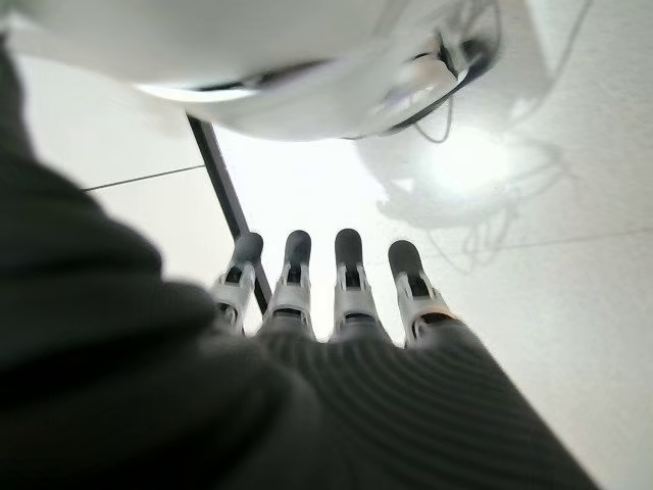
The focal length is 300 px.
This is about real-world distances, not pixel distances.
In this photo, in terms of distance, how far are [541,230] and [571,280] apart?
0.098 meters

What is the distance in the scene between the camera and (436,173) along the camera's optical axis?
51.7 cm

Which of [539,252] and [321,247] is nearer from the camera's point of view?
[539,252]

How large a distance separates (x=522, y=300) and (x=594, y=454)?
0.339 meters

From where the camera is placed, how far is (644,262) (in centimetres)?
43.9

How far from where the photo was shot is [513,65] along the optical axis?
425 mm

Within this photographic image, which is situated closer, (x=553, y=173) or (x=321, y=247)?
(x=553, y=173)

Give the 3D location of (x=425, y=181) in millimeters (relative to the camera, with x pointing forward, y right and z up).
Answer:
(529, 218, 114)

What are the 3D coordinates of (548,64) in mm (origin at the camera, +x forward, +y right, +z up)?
(409, 337, 247)

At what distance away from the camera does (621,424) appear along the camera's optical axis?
523mm

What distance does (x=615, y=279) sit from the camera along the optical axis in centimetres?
46.2

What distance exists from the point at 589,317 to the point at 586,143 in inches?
11.08

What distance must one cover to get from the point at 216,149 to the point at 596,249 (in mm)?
672

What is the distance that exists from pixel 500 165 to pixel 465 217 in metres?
0.094

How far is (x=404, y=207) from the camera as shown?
0.561 metres

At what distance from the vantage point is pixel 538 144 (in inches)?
17.49

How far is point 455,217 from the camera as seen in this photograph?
1.736 feet

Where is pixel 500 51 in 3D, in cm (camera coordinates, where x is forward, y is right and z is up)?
(42.5, 28.1, 27.4)

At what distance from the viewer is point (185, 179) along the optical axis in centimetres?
55.6

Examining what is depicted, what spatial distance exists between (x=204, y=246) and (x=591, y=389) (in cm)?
73.7
